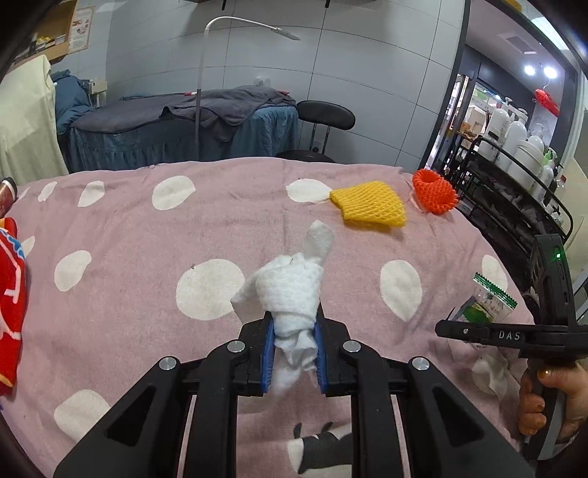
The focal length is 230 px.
Q: distance between the loose tissue wad @ [290, 290] and point [257, 78]?
1424 millimetres
Compare the depth of the loose tissue wad @ [290, 290] and point [338, 79]. Which is farther?
point [338, 79]
What distance separates point [257, 78] from the camera?
1066 millimetres
Which is further off, point [124, 238] or point [270, 346]?
point [124, 238]
Guess how far point [280, 173] is from the lens.
337 millimetres
Which is nearest the camera out of point [155, 263] and point [313, 88]?
point [155, 263]
Measure how far point [338, 79] and point [155, 263] are from each other.
1254 millimetres
How far is point [280, 173] located from point [313, 88]?
1055 millimetres
